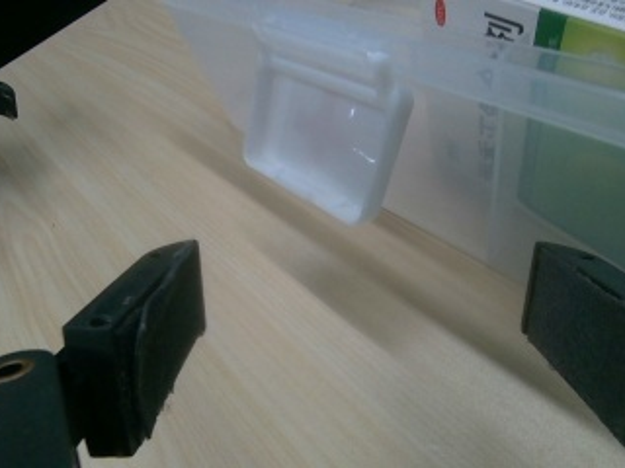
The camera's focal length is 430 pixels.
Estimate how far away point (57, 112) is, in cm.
36.8
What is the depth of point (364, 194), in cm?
14.4
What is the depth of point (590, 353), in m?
0.08
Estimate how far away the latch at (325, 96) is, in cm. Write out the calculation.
True span ≈ 6.0 cm
Edge pixels: (296, 194), (344, 33)
Span in pixels = √((344 − 296)² + (194 − 33)²) = 168 px
Distance from the camera = focal length × true span / span in pixels = 430 × 6.0 / 168 = 15.4 cm
